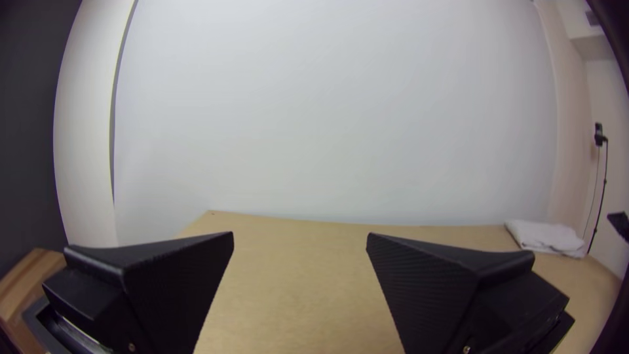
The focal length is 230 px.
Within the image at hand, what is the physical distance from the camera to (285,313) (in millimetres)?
243

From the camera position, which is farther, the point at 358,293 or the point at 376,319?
the point at 358,293

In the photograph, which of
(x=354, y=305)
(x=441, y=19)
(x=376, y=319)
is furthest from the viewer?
(x=441, y=19)

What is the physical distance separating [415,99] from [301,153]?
0.334 metres

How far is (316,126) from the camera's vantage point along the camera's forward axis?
1.753ft

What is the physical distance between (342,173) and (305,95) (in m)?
0.211

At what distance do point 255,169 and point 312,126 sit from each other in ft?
0.571

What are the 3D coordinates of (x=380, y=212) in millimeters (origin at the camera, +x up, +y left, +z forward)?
(-88, -212, 571)

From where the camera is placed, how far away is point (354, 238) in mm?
478

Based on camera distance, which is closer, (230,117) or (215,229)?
(215,229)

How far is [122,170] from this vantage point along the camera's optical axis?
566mm

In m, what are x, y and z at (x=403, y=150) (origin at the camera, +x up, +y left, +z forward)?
(0.075, -0.265, 0.540)

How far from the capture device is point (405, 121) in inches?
20.69

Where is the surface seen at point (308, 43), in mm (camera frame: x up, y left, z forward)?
(340, -22, 494)

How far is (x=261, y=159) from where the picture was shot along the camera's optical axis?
55.1cm

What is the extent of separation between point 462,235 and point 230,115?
0.697 metres

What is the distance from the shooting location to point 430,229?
53.7cm

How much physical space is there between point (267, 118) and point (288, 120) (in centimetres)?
5.1

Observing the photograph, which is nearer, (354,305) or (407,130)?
(354,305)

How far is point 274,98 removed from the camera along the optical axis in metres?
0.524

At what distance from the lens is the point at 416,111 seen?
51.9 cm

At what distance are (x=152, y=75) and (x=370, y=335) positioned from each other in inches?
30.48

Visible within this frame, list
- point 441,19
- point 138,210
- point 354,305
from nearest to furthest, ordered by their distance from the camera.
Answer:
point 354,305 → point 441,19 → point 138,210
